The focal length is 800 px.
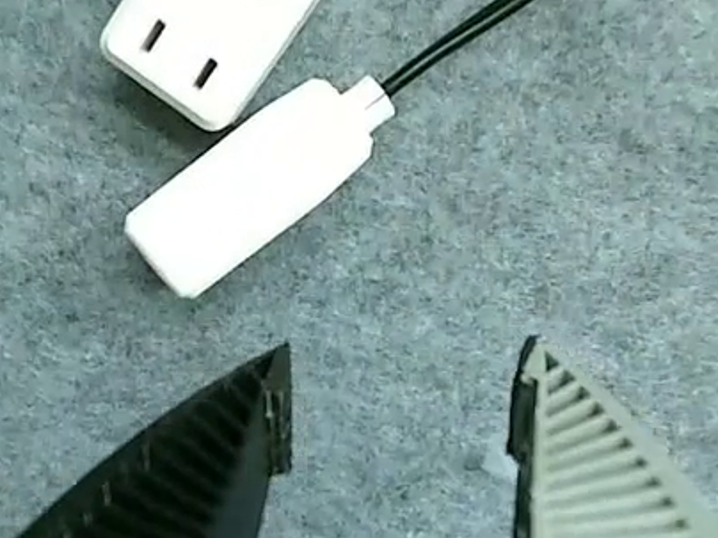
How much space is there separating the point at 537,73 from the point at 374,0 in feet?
0.122

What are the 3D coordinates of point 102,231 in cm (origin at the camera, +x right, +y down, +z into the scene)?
(-5.9, -0.9, 18.4)

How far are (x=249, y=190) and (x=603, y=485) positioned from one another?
83 mm

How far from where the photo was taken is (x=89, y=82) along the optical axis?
0.566ft

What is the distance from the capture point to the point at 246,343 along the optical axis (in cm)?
19.2

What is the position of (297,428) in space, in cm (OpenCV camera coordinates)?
(-1.5, 4.0, 19.9)

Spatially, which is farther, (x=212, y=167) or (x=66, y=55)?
(x=66, y=55)

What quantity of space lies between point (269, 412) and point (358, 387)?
7.5 cm

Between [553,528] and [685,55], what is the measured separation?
0.380 feet

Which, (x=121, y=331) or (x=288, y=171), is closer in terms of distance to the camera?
(x=288, y=171)

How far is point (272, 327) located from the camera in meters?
0.190

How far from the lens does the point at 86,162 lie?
0.585 ft

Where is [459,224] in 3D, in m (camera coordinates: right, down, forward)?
(0.022, -0.010, 0.180)

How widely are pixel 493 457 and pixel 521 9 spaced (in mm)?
105

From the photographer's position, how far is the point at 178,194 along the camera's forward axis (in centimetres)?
14.9

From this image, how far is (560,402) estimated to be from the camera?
11.2 cm

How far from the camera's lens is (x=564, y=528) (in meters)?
0.088

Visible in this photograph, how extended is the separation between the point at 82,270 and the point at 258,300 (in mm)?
42

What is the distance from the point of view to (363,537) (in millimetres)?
209

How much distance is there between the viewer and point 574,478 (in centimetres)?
9.6

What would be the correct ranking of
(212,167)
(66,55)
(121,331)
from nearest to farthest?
(212,167) < (66,55) < (121,331)

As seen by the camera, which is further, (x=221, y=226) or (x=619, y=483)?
(x=221, y=226)

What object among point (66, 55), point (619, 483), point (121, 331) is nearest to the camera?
point (619, 483)
